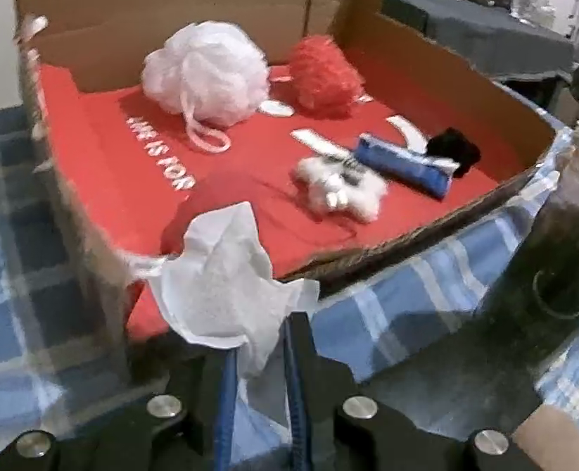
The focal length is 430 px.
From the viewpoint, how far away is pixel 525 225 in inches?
12.31

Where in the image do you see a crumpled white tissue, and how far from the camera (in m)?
(224, 283), 0.118 m

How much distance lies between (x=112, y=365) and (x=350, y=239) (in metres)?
0.15

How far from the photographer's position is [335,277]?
20.8 cm

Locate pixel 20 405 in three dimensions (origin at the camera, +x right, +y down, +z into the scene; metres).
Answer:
(-0.105, 0.070, 0.138)

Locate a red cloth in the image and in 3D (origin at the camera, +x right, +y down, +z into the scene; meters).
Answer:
(117, 149), at (-0.116, -0.058, 0.272)

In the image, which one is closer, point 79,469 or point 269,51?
point 79,469

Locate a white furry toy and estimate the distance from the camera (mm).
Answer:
(340, 186), 255 mm

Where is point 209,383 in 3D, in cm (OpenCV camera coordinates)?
(-1.7, 3.2, 8.8)

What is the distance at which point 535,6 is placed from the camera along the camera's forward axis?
125.2cm

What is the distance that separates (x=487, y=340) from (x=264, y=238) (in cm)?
13.3

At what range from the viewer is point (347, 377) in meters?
0.09

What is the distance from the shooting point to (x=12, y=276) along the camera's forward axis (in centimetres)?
18.2

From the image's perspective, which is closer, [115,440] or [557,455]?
[115,440]

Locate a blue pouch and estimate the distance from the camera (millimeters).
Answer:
(403, 165), 307 millimeters

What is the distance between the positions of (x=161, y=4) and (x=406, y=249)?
0.27 m

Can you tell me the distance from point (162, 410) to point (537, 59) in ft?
5.21

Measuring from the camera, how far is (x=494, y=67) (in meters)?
1.06

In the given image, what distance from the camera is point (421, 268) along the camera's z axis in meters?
0.23

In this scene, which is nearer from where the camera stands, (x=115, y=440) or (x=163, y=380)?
(x=115, y=440)

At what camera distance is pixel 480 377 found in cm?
12.5

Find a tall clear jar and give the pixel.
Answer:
(575, 248)

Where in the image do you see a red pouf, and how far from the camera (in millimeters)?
[321,75], 348 millimeters
